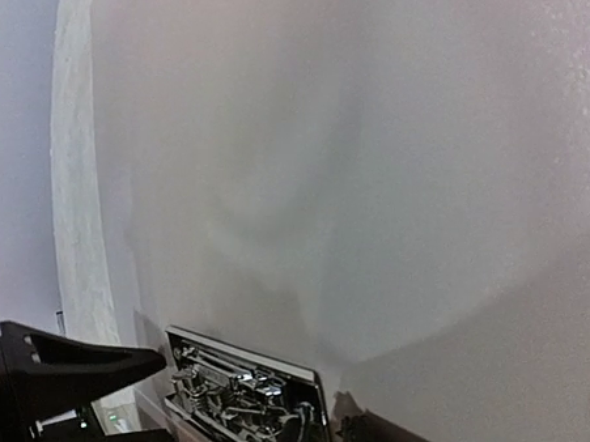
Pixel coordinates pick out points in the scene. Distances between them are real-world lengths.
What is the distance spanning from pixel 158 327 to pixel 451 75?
0.557 feet

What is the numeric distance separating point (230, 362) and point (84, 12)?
0.289 m

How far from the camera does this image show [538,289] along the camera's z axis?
0.194 ft

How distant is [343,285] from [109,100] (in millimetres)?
197

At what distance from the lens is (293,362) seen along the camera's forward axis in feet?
0.364

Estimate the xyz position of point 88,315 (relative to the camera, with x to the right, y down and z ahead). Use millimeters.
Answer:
(-185, 85, 366)

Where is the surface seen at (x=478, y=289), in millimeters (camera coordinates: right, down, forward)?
(30, 11, 68)

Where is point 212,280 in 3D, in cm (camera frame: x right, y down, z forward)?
(-2.7, 1.9, 14.2)

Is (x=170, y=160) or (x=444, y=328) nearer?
(x=444, y=328)

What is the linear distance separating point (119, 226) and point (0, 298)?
1.535 ft

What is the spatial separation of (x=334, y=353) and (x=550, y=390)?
1.97 inches

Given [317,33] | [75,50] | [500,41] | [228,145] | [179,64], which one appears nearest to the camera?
[500,41]

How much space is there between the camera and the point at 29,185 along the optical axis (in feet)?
1.696

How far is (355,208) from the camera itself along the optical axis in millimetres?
88

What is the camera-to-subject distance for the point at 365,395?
0.091 meters

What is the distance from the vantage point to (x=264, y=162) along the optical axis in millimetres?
111

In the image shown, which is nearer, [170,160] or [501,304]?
[501,304]

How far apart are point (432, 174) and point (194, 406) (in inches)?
5.70

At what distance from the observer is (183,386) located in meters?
0.177

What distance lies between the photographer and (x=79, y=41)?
1.002ft

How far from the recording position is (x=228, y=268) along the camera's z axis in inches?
5.20

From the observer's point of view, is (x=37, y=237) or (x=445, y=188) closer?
(x=445, y=188)

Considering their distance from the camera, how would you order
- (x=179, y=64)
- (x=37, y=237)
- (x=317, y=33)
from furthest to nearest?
(x=37, y=237), (x=179, y=64), (x=317, y=33)
